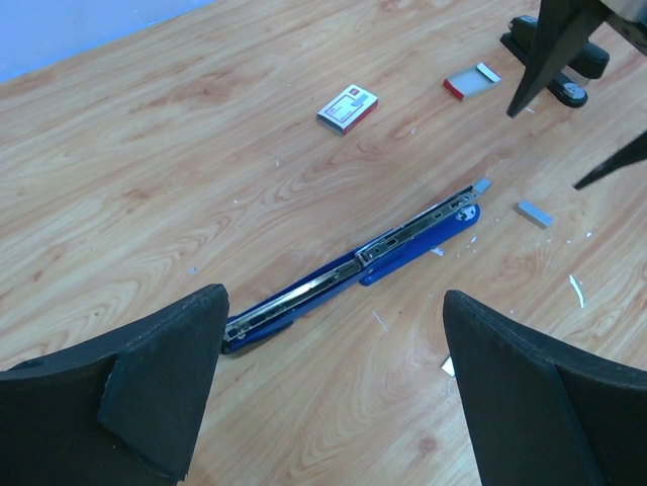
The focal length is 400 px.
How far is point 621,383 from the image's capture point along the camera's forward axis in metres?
0.06

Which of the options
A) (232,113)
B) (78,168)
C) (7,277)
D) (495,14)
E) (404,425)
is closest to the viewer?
(404,425)

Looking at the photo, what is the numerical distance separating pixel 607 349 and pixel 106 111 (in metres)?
0.57

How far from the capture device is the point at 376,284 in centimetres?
36.7

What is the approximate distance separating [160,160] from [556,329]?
0.43 m

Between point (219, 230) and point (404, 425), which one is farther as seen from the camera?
point (219, 230)

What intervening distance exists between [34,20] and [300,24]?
1.039 feet

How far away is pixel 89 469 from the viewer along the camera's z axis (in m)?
0.07

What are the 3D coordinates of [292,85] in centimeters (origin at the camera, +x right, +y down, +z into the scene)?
(-4.6, -19.9, 48.8)

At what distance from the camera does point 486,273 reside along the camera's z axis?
14.94 inches

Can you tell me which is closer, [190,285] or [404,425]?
[404,425]

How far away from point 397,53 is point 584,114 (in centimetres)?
25.3

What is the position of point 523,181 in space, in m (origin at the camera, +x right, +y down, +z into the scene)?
(0.215, -0.072, 0.437)

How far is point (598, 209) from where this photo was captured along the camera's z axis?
425mm

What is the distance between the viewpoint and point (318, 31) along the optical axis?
54.4cm

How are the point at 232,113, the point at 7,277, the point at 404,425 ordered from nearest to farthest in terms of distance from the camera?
the point at 404,425
the point at 7,277
the point at 232,113

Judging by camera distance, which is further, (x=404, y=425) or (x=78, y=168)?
(x=78, y=168)

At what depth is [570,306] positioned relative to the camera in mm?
368

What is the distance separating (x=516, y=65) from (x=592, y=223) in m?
0.26

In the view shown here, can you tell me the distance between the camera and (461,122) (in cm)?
47.6

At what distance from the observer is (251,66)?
50.0 centimetres

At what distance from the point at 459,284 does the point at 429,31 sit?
1.282 ft

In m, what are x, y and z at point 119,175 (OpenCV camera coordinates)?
(-0.218, -0.074, 0.407)
